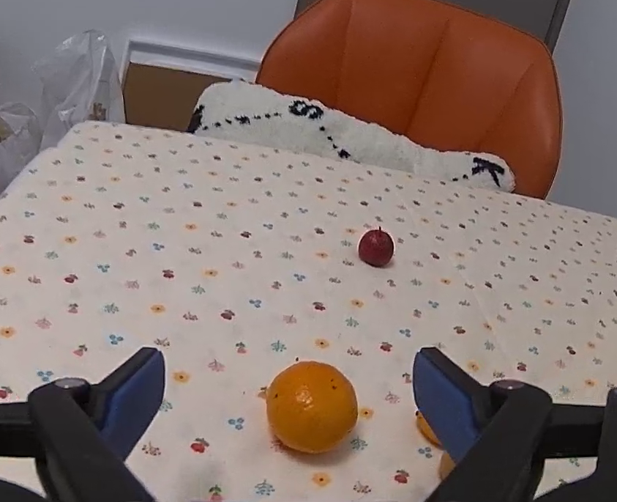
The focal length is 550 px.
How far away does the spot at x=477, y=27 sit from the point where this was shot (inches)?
31.0
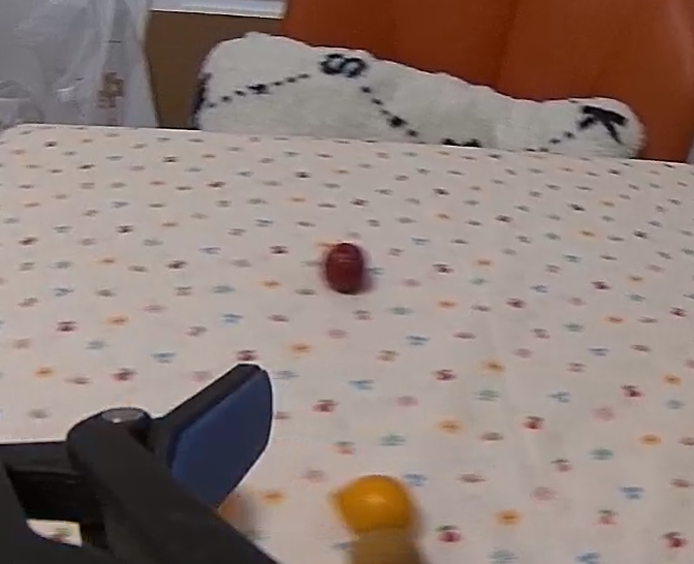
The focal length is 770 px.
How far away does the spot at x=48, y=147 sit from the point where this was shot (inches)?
19.2
